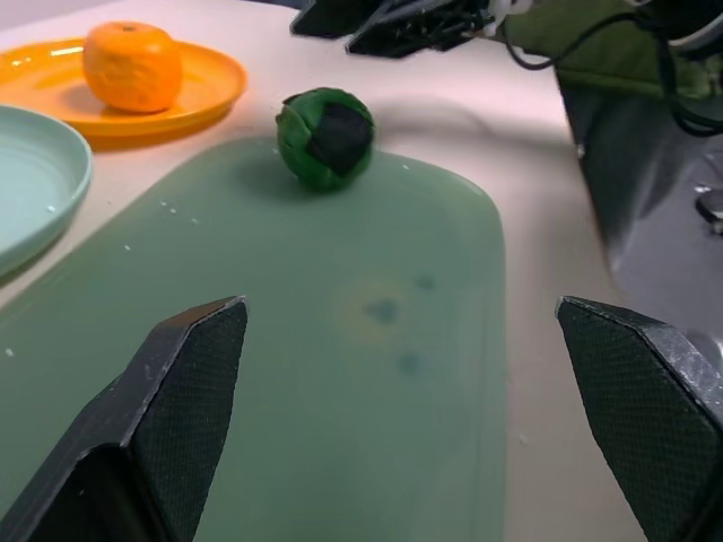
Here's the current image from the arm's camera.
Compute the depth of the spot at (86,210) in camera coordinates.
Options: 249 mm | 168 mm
249 mm
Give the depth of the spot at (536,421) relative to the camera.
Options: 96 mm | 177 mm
177 mm
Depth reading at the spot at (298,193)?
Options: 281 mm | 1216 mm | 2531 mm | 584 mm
281 mm
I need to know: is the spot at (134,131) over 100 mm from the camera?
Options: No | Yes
Yes
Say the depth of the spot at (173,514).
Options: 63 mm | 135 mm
63 mm
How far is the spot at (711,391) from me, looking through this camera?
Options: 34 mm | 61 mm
61 mm
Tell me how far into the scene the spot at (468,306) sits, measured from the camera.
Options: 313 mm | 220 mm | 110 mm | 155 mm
220 mm
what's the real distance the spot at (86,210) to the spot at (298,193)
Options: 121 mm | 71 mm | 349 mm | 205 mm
121 mm
